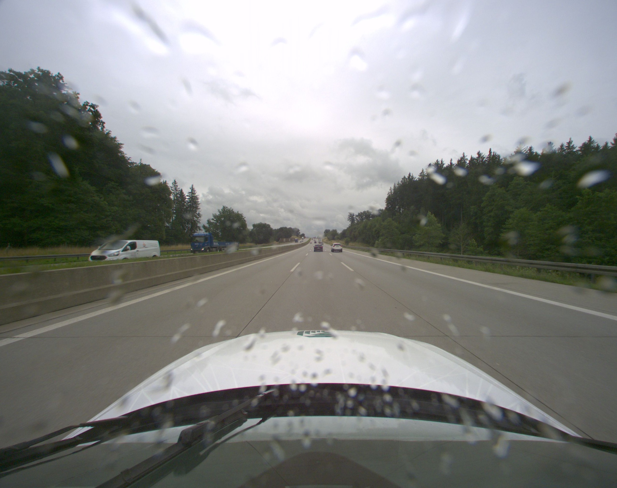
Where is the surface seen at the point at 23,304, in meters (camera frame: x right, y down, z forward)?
(-6.33, 1.34, 5.05)

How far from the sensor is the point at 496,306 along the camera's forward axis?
5.53m

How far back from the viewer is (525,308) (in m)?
5.31

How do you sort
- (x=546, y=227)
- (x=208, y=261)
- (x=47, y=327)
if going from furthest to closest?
(x=546, y=227) → (x=208, y=261) → (x=47, y=327)

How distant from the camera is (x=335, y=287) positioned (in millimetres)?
8188

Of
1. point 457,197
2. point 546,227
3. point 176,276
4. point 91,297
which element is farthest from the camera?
point 457,197

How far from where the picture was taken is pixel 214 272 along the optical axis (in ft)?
42.8

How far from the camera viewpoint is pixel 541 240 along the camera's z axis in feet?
112

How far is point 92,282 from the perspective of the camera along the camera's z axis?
21.8ft

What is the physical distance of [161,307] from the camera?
5717mm

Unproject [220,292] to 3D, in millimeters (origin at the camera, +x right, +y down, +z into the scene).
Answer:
(-3010, 1596, 7495)

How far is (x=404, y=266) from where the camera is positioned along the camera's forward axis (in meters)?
15.1

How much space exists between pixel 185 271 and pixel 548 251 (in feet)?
146

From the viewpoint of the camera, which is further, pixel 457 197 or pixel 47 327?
pixel 457 197

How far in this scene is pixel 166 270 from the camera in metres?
9.89

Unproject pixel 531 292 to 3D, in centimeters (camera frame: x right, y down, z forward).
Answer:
(663, 147, 700)

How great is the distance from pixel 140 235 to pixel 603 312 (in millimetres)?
61064

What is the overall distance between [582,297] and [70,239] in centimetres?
5280

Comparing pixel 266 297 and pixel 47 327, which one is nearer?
pixel 47 327

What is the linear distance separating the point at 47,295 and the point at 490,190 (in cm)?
8426

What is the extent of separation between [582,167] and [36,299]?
76418 mm

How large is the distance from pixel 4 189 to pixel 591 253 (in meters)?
92.8

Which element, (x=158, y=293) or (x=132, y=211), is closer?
(x=158, y=293)
